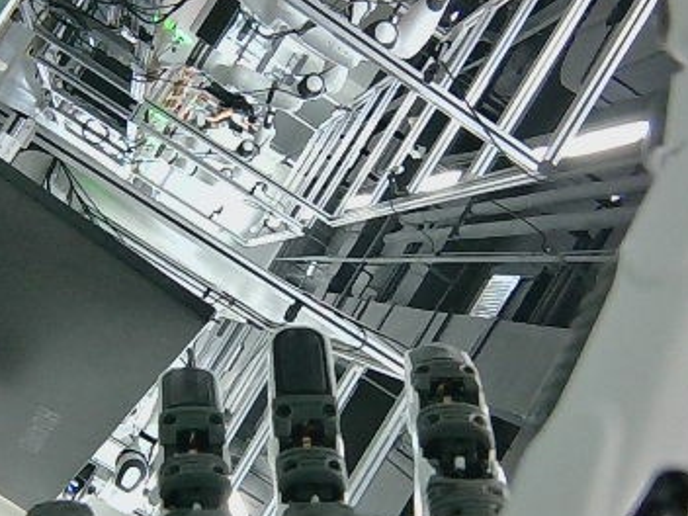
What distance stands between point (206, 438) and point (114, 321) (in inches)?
13.73

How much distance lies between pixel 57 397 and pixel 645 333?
0.602m

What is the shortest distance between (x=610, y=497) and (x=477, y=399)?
13.0cm

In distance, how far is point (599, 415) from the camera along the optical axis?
0.079m

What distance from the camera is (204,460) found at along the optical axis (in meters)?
0.194

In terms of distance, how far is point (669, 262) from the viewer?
0.080 meters

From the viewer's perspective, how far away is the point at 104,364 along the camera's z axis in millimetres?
572

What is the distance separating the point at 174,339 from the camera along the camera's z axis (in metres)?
0.527

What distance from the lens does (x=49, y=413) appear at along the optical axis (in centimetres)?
65.0

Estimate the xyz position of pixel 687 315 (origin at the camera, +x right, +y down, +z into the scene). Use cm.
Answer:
(2.8, 0.5, 7.7)

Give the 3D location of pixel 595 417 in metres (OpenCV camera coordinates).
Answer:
(0.021, 0.014, 0.079)

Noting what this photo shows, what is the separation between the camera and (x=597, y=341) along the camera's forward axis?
8.4cm

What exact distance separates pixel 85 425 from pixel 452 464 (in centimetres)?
50.3

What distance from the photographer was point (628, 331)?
8.1cm

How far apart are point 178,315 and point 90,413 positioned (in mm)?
164

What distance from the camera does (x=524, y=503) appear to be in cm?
8.3

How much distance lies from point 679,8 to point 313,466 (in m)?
0.147

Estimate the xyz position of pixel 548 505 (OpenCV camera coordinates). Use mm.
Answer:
(18, 22, 80)
